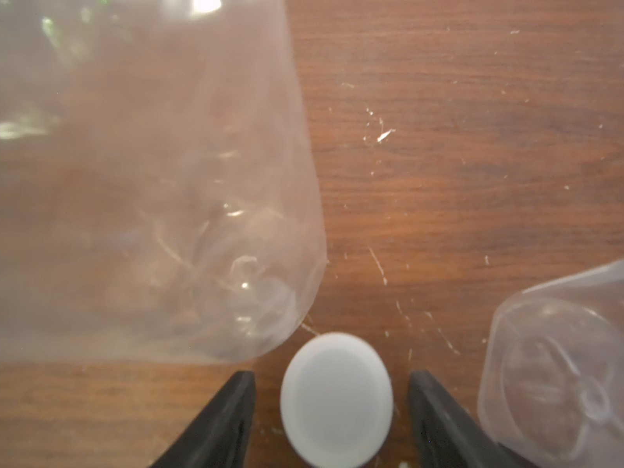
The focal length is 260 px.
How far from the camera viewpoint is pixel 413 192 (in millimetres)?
130

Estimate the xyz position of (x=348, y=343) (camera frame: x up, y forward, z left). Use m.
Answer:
(-0.040, 0.102, -0.015)

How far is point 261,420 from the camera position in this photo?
101 mm

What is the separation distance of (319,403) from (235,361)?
0.121 ft

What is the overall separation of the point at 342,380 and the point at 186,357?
64mm

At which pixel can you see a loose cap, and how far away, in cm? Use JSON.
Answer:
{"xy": [336, 399], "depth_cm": 9.6}

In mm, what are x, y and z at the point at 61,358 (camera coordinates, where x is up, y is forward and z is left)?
(-49, 113, 105)

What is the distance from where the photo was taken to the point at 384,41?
16.9 centimetres

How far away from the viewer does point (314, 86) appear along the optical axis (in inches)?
6.27

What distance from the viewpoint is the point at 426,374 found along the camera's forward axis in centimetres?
9.8

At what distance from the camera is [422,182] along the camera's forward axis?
13.1cm

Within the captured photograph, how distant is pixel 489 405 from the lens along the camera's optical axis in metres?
0.09

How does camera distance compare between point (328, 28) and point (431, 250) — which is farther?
point (328, 28)

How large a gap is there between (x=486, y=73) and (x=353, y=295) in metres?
0.15

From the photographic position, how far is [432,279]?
0.372 feet

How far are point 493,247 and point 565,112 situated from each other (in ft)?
0.30

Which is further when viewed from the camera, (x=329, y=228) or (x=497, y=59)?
(x=497, y=59)

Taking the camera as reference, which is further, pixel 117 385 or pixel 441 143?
pixel 441 143
